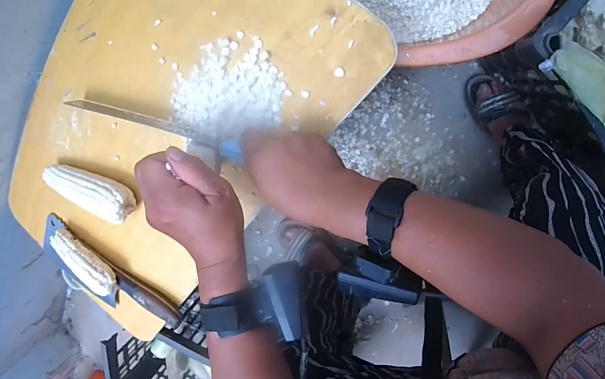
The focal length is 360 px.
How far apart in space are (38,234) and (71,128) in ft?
0.75

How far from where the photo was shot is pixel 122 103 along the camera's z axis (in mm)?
413

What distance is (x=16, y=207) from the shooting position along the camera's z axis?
51.0 centimetres

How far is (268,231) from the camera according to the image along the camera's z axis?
0.76m

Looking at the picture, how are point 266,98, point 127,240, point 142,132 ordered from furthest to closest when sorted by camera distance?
point 127,240, point 142,132, point 266,98

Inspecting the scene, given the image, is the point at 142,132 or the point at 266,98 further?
the point at 142,132

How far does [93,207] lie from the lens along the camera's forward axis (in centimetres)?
40.7

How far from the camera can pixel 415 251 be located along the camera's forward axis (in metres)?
0.24

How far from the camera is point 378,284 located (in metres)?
0.27

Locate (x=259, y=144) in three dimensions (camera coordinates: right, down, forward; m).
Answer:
(-0.038, -0.041, 0.322)

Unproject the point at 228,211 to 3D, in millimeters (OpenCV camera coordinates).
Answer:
(-60, 17, 291)

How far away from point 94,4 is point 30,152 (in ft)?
0.88

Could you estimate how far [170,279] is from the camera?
0.49 m

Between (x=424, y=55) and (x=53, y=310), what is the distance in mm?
1234

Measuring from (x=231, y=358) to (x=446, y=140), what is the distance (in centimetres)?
52.9

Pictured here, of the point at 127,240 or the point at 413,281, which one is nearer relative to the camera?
the point at 413,281

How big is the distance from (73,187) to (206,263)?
10.22 inches

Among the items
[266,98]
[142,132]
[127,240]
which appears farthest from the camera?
[127,240]

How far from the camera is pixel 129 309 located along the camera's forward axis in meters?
0.51

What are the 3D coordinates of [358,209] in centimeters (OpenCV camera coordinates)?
(4.1, 1.4, 26.7)

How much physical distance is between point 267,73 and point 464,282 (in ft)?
0.89

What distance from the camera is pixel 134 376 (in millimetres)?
719
